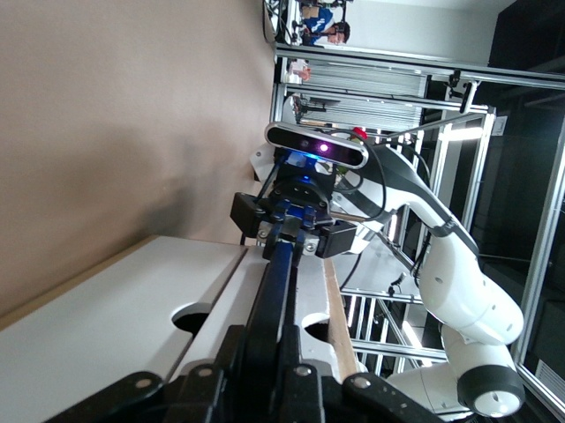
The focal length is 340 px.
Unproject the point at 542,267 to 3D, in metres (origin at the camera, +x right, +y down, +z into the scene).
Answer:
(1.002, 0.203, 1.321)

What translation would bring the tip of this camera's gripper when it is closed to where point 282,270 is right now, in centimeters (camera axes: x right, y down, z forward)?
(0.8, -2.8, 4.5)

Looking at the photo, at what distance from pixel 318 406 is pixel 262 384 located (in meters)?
0.049

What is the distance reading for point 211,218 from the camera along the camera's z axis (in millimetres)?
678

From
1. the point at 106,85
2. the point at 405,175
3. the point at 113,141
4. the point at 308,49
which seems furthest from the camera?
the point at 308,49

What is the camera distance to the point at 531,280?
4.404 ft

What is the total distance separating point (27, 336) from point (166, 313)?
0.075 metres

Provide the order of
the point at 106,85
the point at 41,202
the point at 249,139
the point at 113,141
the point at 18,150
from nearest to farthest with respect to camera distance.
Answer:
the point at 18,150
the point at 41,202
the point at 106,85
the point at 113,141
the point at 249,139

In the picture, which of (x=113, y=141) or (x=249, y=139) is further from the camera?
(x=249, y=139)

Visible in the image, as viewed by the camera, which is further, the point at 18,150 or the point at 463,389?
the point at 463,389

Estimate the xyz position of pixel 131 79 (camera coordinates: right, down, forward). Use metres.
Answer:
(-0.142, -0.125, 0.313)

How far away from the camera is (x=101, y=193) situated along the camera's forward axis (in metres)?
0.289

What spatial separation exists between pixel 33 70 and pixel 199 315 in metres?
0.189

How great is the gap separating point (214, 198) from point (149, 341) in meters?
0.495

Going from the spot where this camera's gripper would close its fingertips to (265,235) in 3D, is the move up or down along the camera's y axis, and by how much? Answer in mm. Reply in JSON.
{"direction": "up", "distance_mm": 42}

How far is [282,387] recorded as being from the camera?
110mm

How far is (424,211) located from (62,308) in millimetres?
541

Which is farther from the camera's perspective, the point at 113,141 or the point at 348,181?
the point at 348,181

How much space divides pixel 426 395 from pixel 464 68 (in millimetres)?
1125

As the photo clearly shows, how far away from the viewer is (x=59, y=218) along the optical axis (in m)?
0.241

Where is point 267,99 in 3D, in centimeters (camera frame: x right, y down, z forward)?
(-6.8, -45.8, 134.4)

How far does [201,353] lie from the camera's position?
0.614 ft

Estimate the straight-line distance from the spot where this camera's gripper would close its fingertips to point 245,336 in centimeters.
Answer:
1.7

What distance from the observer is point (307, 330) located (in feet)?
0.784

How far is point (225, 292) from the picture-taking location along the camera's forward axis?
263 mm

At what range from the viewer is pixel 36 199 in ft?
0.713

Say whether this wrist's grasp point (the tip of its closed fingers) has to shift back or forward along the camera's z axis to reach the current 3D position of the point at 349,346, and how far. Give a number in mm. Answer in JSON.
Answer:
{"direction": "forward", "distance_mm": 43}
